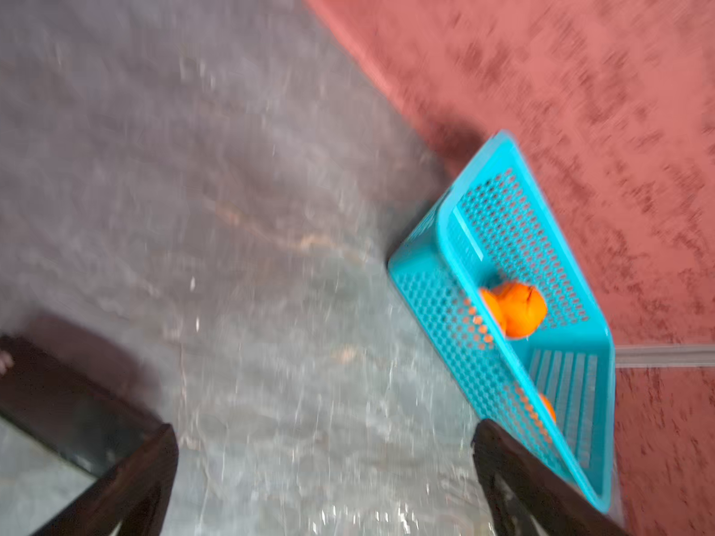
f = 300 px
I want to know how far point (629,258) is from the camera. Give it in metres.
0.596 metres

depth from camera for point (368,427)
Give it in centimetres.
29.6 centimetres

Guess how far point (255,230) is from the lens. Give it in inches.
10.4 inches

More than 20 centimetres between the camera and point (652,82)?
Yes

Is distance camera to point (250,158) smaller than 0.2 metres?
No

